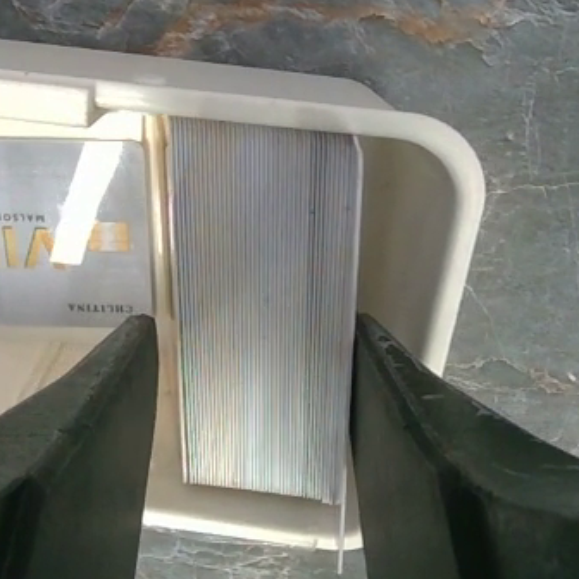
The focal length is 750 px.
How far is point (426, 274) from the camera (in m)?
0.141
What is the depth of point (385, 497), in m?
0.099
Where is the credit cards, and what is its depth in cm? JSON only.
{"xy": [266, 307], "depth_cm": 13.7}
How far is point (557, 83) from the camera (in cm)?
18.2
